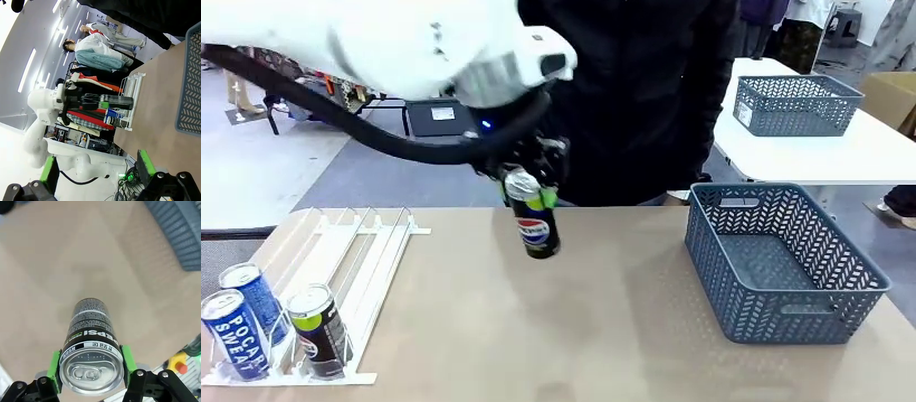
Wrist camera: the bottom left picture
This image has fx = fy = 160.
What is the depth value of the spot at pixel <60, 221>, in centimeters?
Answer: 37.2 centimeters.
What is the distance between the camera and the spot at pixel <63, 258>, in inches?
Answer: 14.9 inches.
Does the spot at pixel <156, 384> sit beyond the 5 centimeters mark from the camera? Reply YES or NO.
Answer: YES.
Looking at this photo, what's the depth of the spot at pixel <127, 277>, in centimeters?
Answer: 40.4 centimeters.
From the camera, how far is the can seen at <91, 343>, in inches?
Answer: 4.8 inches.
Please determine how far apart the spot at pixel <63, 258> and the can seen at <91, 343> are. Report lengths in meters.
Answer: 0.304 meters.
